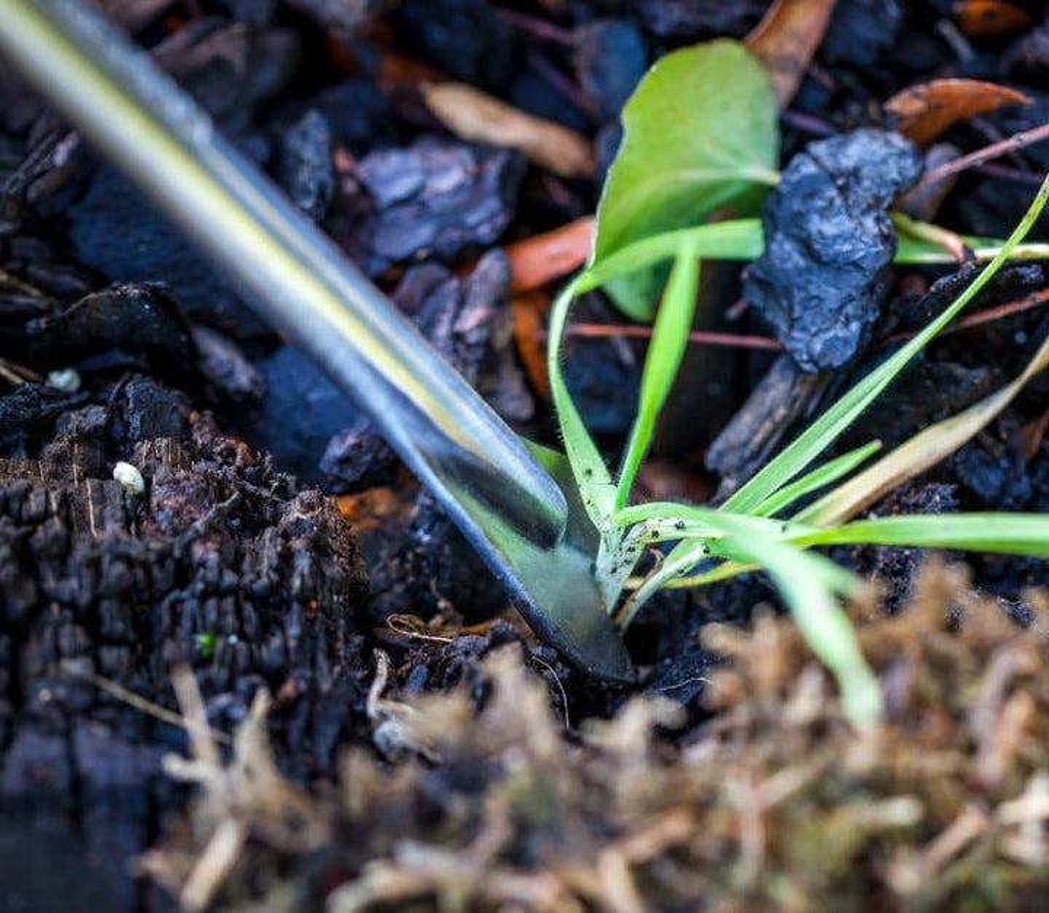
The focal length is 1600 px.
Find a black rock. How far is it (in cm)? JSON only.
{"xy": [831, 243], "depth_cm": 29.1}
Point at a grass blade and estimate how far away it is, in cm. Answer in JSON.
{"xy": [662, 363], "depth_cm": 22.1}
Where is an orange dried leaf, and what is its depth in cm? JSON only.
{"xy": [509, 128], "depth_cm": 34.0}
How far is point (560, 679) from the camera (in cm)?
26.4
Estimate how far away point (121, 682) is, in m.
0.23
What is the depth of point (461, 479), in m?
0.26
